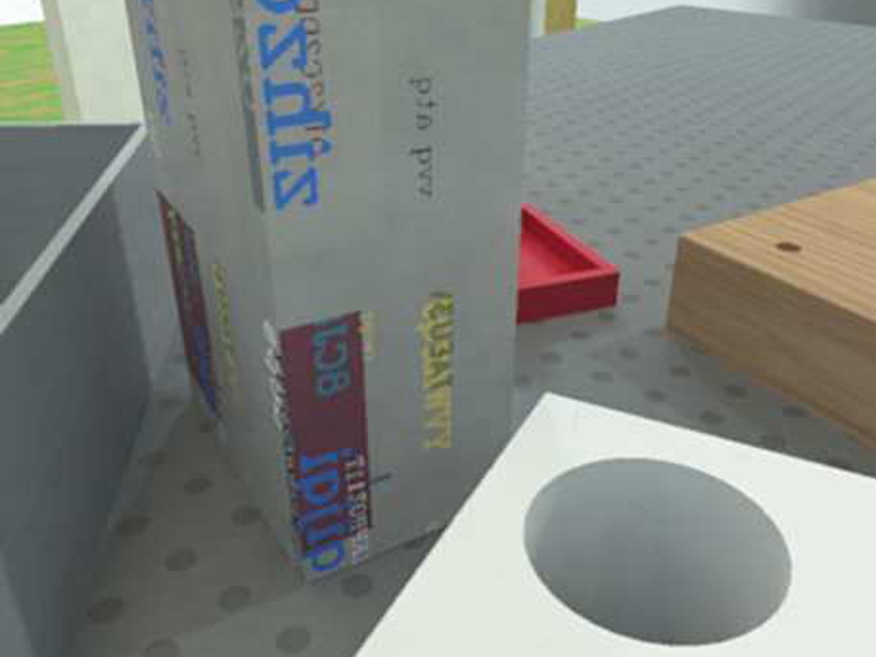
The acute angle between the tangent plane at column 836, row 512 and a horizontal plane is 0 degrees.
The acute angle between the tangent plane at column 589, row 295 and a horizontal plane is 90 degrees.
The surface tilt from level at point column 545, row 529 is 90 degrees.
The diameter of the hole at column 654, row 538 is 40mm.
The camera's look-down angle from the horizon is 29 degrees.
